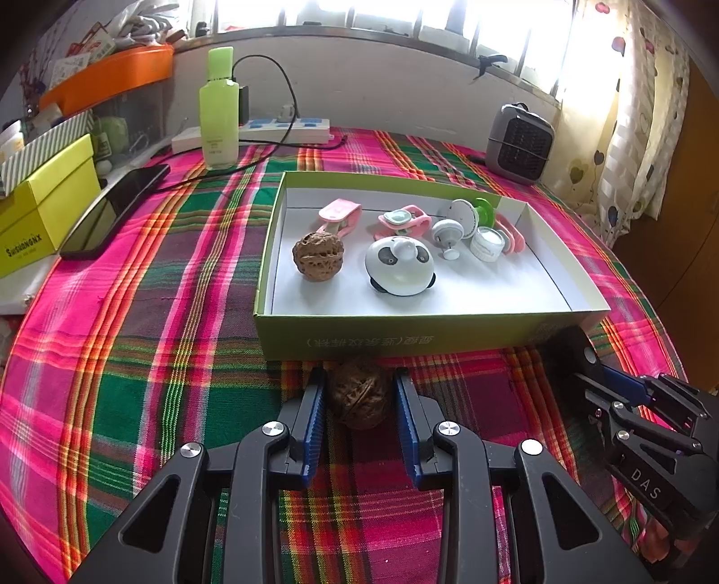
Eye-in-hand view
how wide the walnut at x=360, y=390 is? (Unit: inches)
1.0 inches
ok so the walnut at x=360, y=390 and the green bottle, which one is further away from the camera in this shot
the green bottle
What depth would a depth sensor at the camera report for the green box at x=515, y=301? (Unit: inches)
7.4 inches
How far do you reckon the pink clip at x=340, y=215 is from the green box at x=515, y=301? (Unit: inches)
5.6 inches
